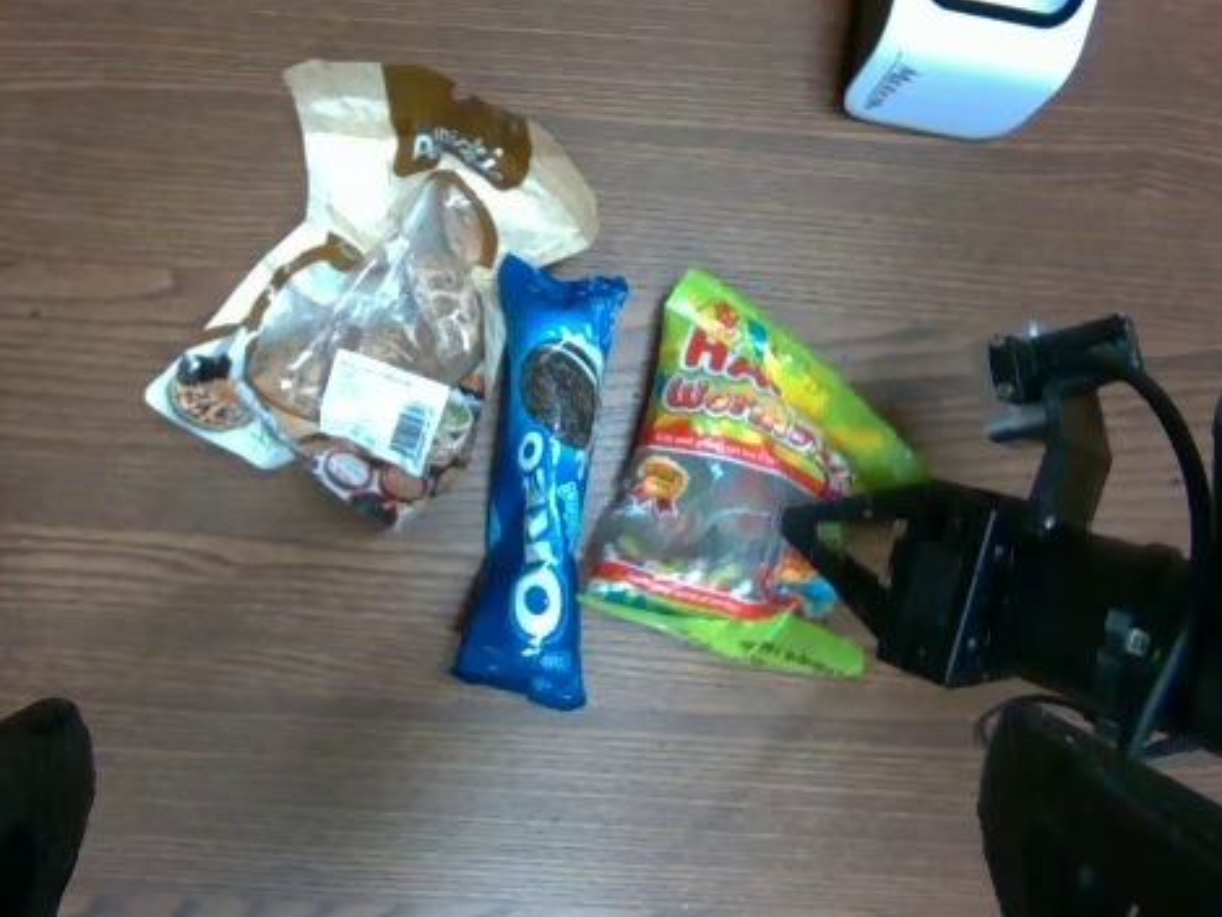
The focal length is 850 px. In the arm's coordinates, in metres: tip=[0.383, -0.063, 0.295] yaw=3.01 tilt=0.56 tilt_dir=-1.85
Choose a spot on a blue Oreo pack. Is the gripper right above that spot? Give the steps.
Blue Oreo pack: at (517, 655)
Where the gripper would land: (462, 582)
Error right in the picture ~ 0.023 m
Error up in the picture ~ -0.028 m
Picture right, in the arm's axes = (cos(yaw), sin(yaw)) = (cos(3.01), sin(3.01)) = (-0.991, 0.131)
Picture up, in the arm's axes = (-sin(yaw), cos(yaw)) = (-0.131, -0.991)
Move = error right * picture right + error up * picture up = 0.023 * (-0.991, 0.131) + (-0.028) * (-0.131, -0.991) = (-0.019, 0.031) m
New position = tip + move = (0.383, -0.063) + (-0.019, 0.031) = (0.364, -0.032) m
Distance to move = sqrt((-0.019)**2 + 0.031**2) = 0.036 m
Lined up (within 0.02 m)? 0.036 >= 0.02, so no
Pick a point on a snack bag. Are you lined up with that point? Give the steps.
Snack bag: at (762, 438)
Where the gripper would land: (462, 582)
Error right in the picture ~ 0.131 m
Error up in the picture ~ 0.066 m
Picture right, in the arm's axes = (cos(yaw), sin(yaw)) = (cos(3.01), sin(3.01)) = (-0.991, 0.131)
Picture up, in the arm's axes = (-sin(yaw), cos(yaw)) = (-0.131, -0.991)
Move = error right * picture right + error up * picture up = 0.131 * (-0.991, 0.131) + 0.066 * (-0.131, -0.991) = (-0.138, -0.048) m
New position = tip + move = (0.383, -0.063) + (-0.138, -0.048) = (0.245, -0.111) m
Distance to move = sqrt((-0.138)**2 + (-0.048)**2) = 0.146 m
Lined up (within 0.02 m)? 0.146 >= 0.02, so no
